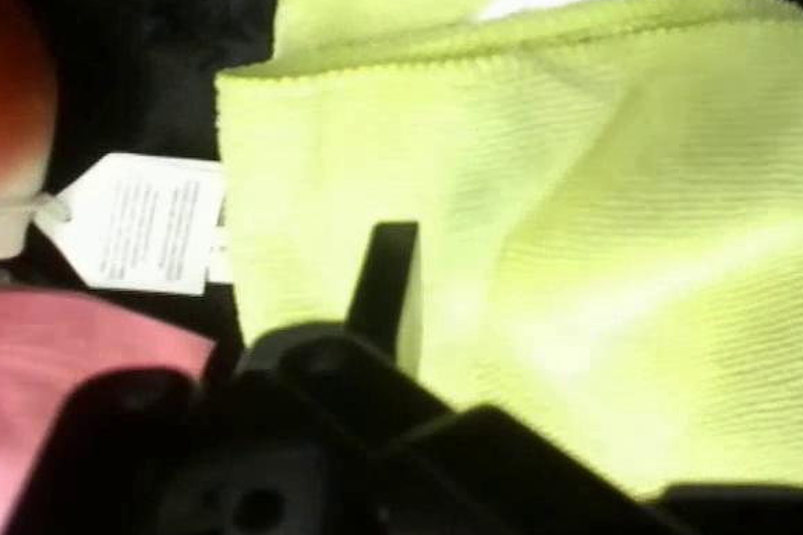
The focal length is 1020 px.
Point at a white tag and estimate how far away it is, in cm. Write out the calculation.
Pixel: (131, 219)
Edges: (121, 289), (134, 154)
Span in pixels = sqrt((134 - 121)^2 + (289 - 154)^2) = 136 px
Real span ≈ 3.2 cm
Distance = focal length * real span / span in pixels = 1020 * 3.2 / 136 = 24.0 cm
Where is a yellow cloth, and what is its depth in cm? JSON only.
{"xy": [689, 166], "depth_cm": 18.6}
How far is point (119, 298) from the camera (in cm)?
24.9
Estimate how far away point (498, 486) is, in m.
0.087
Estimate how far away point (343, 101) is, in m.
0.195
